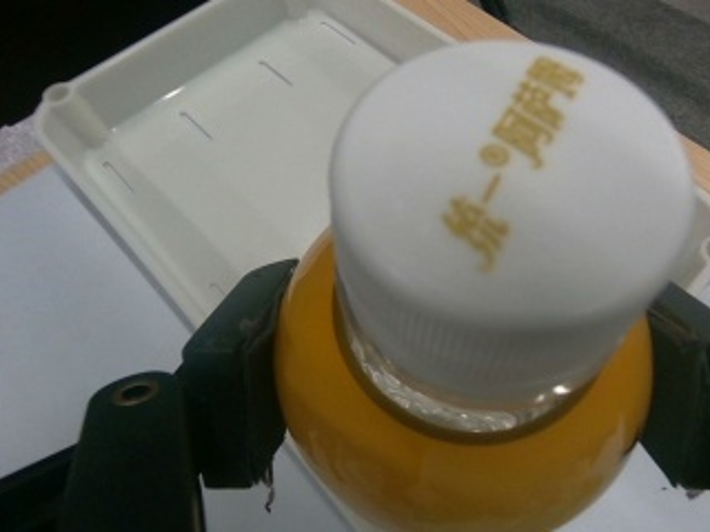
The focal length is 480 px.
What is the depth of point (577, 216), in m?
0.047
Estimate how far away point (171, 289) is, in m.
0.234
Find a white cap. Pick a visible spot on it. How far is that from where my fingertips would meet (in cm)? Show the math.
Where the fingertips would meet: pixel (445, 293), depth ≈ 11.2 cm
White cap: pixel (513, 193), depth ≈ 4.8 cm
Ahead = object depth − fingertip depth = 4.8 − 11.2 = -6.4 cm
Right of the fingertips ≈ 0.2 cm
Down from the fingertips ≈ -1.4 cm
Distance = √(ahead² + right² + down²) = √((-6.4)² + 0.2² + (-1.4)²) = 6.6 cm
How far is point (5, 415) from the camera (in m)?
0.227
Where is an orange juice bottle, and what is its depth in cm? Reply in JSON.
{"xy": [500, 258], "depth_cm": 4.5}
